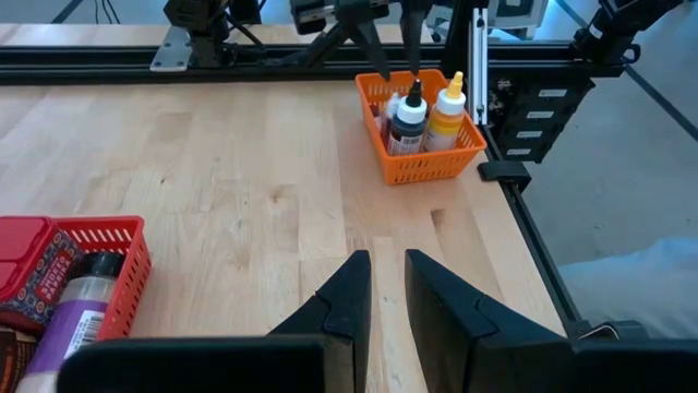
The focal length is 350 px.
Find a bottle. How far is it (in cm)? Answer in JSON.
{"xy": [447, 114], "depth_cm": 36.0}
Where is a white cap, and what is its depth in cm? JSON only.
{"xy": [412, 115], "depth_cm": 34.8}
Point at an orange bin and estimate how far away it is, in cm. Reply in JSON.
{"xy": [432, 165], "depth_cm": 38.1}
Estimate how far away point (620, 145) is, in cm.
173.4
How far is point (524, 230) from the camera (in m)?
0.374
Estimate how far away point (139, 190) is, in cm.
38.6
